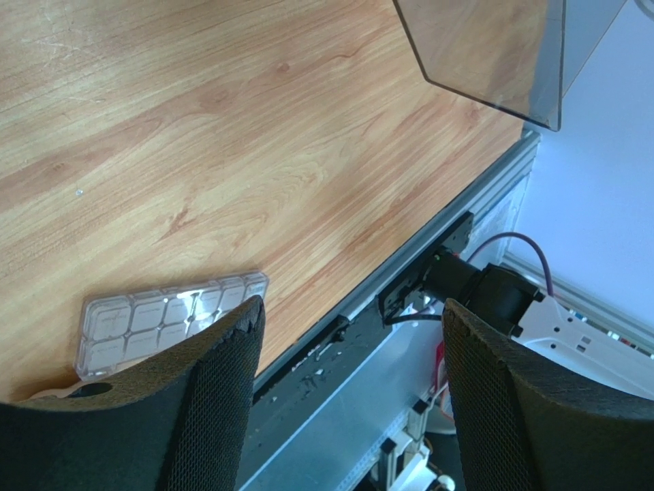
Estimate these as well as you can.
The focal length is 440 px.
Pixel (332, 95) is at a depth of 31.1 centimeters.
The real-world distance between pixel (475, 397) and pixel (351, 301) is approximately 38.7 centimeters.
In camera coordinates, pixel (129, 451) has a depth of 6.0 centimeters.
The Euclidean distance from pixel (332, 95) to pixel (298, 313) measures 20.1 centimeters.
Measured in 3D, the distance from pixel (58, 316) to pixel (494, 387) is 23.3 centimeters.
